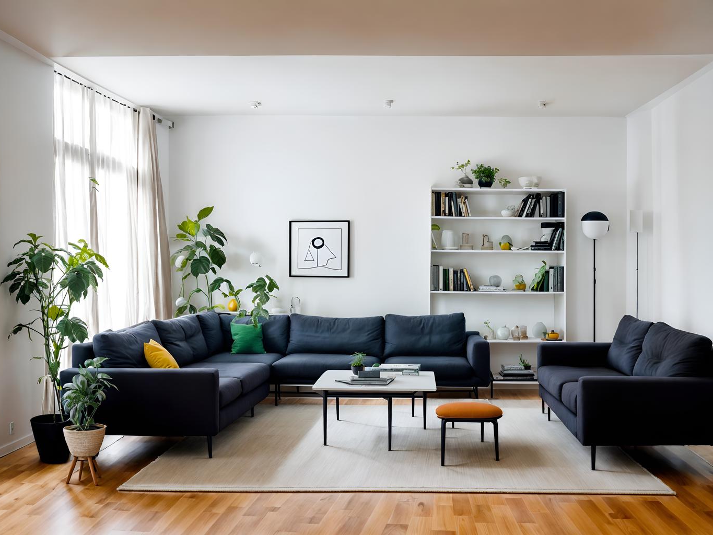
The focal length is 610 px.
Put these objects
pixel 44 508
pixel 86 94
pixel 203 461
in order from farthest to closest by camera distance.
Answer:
pixel 86 94, pixel 203 461, pixel 44 508

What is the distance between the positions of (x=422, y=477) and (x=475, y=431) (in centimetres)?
123

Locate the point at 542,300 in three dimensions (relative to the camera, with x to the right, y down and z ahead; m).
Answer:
(2.14, 0.38, 7.11)

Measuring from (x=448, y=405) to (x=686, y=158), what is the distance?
11.6 ft

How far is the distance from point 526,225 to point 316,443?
3791 millimetres

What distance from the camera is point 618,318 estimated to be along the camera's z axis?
7.08 metres

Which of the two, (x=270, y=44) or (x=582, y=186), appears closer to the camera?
(x=270, y=44)

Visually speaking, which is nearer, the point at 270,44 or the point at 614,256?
the point at 270,44

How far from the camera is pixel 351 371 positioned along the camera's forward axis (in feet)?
17.2

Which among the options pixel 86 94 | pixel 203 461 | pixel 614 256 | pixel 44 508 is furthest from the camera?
pixel 614 256

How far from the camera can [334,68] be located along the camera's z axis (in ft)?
17.2

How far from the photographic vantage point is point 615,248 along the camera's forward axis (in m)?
7.07

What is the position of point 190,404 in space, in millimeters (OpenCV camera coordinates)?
(-1150, 949, 4234)

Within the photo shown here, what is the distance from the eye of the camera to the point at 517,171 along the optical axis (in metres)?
7.11

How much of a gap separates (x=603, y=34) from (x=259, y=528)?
376 cm

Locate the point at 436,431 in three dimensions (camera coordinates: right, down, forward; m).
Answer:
(0.65, 1.33, 4.98)

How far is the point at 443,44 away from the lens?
4339 millimetres

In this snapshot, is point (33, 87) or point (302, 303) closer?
point (33, 87)

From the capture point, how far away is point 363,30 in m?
4.08

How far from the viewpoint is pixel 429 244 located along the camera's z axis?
701 cm

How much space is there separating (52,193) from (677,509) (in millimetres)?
4882

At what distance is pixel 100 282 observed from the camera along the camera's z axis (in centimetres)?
572

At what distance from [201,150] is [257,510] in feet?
15.9
